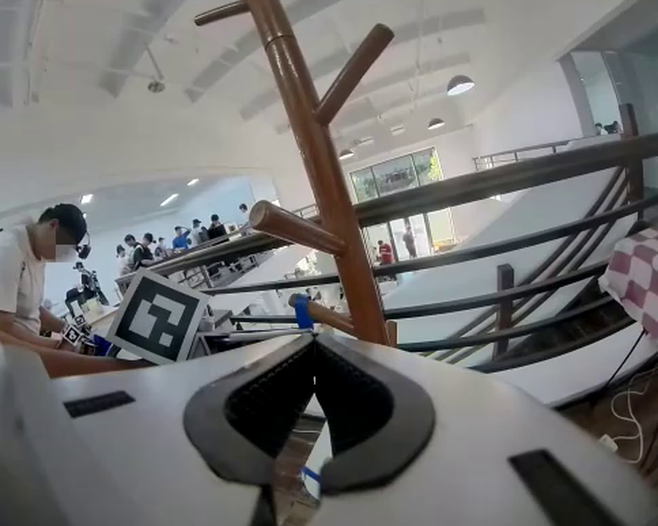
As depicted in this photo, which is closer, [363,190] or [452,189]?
[452,189]

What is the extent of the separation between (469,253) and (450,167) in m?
5.828

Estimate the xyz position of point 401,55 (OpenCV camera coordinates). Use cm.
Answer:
(151.9, -401.4, 275.1)

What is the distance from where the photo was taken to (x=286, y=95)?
13.7 centimetres

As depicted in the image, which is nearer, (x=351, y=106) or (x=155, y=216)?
(x=155, y=216)

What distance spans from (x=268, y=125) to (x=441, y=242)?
17.371 ft

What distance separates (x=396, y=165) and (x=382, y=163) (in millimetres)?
425

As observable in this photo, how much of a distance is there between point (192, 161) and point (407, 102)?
17.769 feet

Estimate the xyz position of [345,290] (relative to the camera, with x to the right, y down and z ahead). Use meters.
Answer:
(0.016, 0.026, 0.197)

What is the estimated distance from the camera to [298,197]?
554.1 cm

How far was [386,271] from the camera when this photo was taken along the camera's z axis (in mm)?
677

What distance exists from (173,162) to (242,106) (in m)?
1.904

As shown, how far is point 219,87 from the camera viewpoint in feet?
8.288

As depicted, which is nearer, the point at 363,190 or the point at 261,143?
the point at 261,143

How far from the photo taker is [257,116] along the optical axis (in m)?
3.838

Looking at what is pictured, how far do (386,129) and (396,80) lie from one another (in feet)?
5.113

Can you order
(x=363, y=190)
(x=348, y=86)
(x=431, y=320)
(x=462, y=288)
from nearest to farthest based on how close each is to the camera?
(x=348, y=86), (x=462, y=288), (x=431, y=320), (x=363, y=190)

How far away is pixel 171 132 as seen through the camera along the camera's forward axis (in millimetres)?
2492

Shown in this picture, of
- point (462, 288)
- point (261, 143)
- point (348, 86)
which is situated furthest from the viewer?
point (261, 143)

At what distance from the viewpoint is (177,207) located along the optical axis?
12.408 ft

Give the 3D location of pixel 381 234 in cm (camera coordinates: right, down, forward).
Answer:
(166.5, -88.8, 638.6)

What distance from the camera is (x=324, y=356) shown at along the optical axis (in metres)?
0.096

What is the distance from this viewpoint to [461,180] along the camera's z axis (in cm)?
49.1
